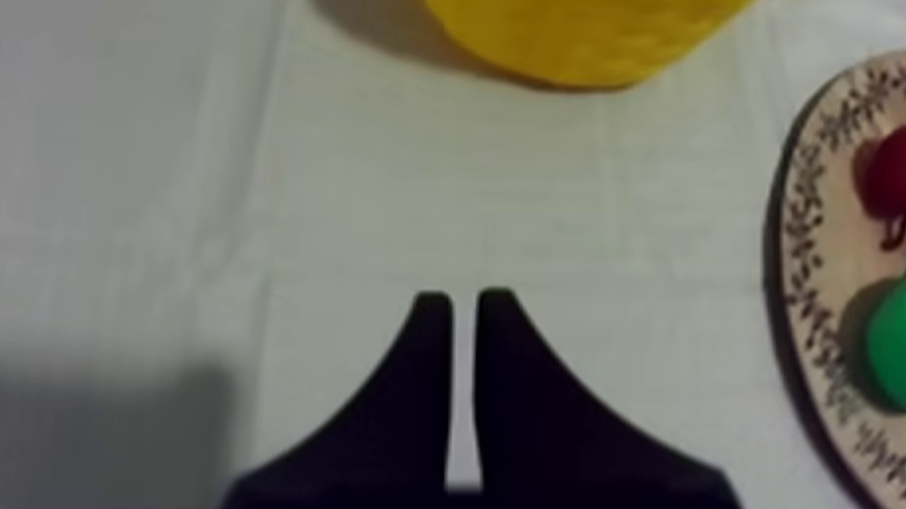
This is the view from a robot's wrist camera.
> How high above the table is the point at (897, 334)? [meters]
0.04
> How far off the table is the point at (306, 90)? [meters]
0.00
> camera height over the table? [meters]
0.34
